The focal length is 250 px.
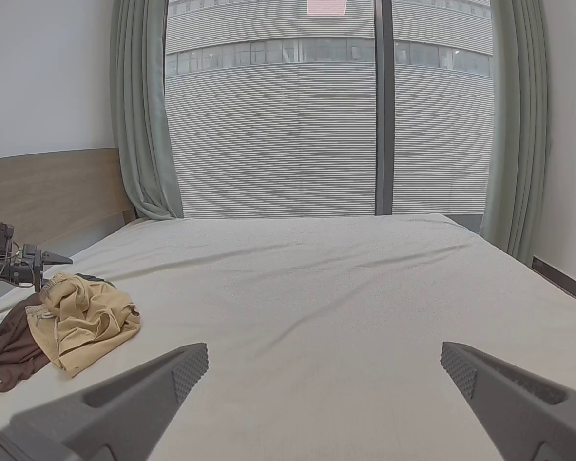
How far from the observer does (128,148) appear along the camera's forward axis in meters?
1.371

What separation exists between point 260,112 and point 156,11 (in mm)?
956

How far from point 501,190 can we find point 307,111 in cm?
130.4

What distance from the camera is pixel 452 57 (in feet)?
3.729

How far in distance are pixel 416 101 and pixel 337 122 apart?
1.630 ft

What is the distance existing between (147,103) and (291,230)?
1143 mm

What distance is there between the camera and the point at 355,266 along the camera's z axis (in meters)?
0.820

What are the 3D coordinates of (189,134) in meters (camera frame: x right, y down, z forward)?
(-0.640, -0.601, 1.514)

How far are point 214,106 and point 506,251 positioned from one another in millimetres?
2109

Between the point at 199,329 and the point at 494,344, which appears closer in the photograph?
the point at 494,344

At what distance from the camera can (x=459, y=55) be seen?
1.122m

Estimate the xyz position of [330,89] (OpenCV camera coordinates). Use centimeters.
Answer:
(24.0, -85.8, 139.1)

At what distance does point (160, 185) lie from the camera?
1.490m

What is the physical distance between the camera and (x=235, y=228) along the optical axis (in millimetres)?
1332

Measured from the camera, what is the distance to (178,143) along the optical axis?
5.028ft

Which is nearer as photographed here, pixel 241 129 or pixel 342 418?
pixel 342 418

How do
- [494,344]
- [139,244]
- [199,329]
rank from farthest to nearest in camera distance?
[139,244], [199,329], [494,344]

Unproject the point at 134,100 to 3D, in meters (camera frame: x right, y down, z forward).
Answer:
(-0.938, -0.754, 1.300)

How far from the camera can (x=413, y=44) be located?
115.6 cm

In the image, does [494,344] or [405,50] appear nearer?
[494,344]

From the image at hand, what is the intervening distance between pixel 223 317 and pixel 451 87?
65.79 inches

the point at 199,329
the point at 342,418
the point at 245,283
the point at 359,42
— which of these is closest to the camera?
the point at 342,418

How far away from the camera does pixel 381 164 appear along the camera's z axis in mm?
1413
